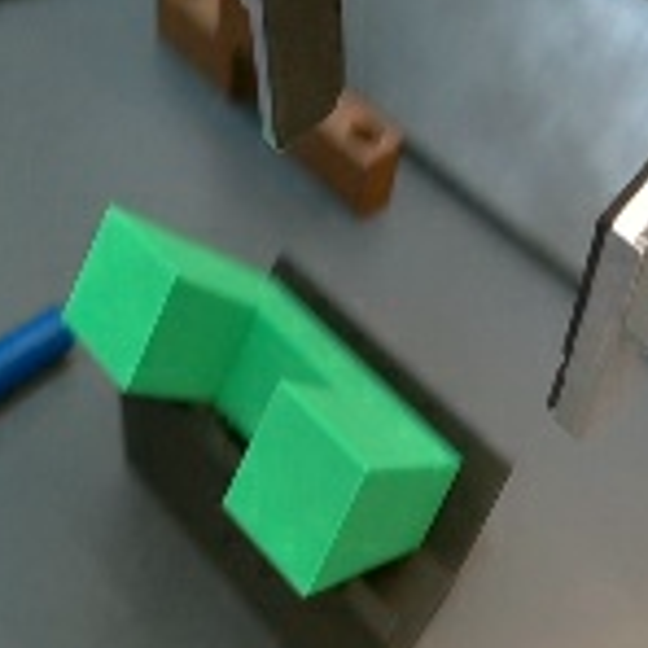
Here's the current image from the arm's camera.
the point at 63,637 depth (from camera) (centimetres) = 23
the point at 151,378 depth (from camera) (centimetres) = 21
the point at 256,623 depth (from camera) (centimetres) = 24
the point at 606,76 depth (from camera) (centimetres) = 39
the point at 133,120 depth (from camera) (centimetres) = 41
